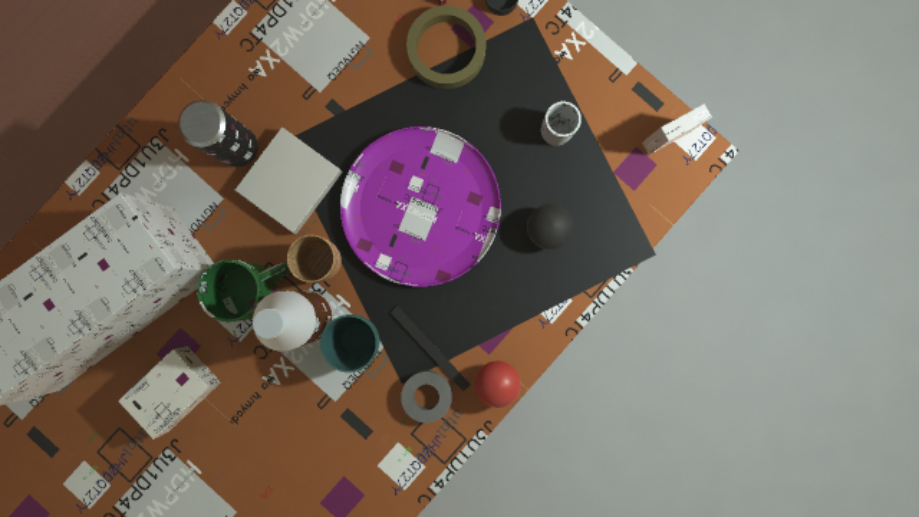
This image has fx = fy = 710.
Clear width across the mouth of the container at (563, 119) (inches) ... 1.5
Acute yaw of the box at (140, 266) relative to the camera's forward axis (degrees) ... 52
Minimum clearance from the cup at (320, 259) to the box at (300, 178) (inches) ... 1.0
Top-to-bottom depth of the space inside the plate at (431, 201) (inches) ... 0.5
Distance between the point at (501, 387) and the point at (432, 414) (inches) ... 3.9
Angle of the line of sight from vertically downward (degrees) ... 3
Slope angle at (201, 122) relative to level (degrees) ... 0
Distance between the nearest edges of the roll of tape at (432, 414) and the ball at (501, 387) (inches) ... 1.2
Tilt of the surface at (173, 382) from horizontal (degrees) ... 0
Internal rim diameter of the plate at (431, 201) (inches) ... 7.9
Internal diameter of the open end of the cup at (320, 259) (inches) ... 2.0
